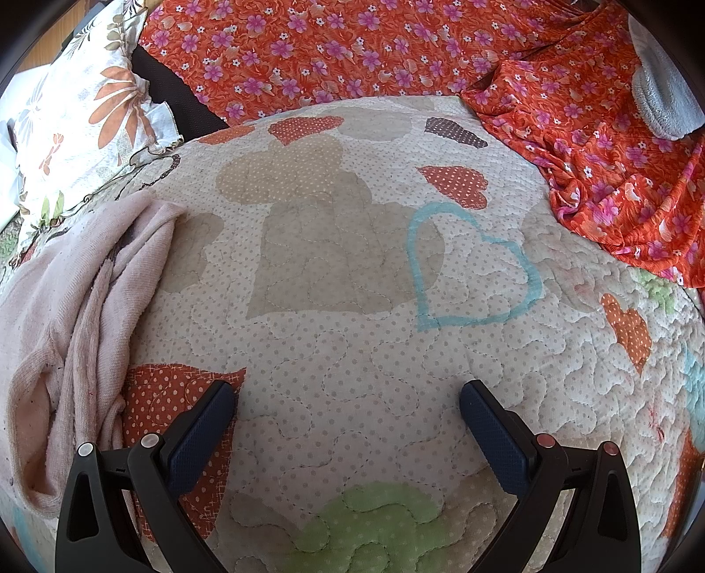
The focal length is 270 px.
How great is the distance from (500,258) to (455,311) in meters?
0.05

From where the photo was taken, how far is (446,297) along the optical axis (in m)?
0.13

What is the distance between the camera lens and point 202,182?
0.670 ft

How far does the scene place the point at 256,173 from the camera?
0.660ft

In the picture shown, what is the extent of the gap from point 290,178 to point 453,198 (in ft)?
0.41

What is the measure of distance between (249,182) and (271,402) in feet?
0.57

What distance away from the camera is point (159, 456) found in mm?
56

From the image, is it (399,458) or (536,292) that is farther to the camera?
(536,292)

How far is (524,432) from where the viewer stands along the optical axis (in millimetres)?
68

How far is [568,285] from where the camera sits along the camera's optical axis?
0.13 meters

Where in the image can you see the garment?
(79,309)

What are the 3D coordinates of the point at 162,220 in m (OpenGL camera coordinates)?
(-0.117, 0.053, -0.136)

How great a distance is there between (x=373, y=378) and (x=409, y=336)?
0.086 ft

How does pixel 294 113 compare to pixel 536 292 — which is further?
pixel 294 113

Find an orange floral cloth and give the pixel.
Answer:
(397, 49)

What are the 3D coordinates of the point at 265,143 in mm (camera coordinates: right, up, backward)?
(-84, 164, -234)

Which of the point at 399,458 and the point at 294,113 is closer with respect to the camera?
the point at 399,458

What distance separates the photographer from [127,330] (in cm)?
10.3

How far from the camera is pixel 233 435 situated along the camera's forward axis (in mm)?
95
